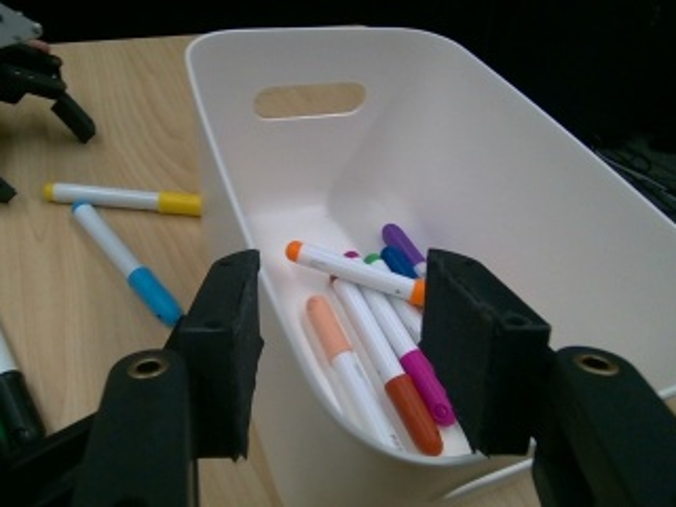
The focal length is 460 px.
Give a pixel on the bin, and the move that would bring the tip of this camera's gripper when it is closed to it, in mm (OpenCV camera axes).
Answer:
[510, 180], offset (104, -51, 174)

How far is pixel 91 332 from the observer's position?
0.279m

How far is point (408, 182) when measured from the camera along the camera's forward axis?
36.8cm

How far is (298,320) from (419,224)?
0.128 m

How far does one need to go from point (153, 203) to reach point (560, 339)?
0.295 meters

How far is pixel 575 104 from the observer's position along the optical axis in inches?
60.77

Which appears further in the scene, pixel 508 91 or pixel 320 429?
pixel 508 91

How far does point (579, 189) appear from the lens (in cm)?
24.7

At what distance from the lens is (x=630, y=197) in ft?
0.737

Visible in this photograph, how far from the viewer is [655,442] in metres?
0.054

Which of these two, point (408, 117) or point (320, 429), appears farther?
point (408, 117)

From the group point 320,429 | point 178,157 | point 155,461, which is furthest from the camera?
point 178,157

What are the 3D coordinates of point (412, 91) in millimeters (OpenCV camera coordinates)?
(53, -116, 333)

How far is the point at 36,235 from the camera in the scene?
32.1 centimetres

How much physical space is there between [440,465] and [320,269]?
22.4 centimetres

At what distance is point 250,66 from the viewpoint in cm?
28.2

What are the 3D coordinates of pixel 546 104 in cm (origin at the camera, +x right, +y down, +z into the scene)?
(68.2, -49.1, 156.4)

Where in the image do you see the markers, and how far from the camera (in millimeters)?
(374,339), 305 millimeters

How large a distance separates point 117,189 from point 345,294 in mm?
196
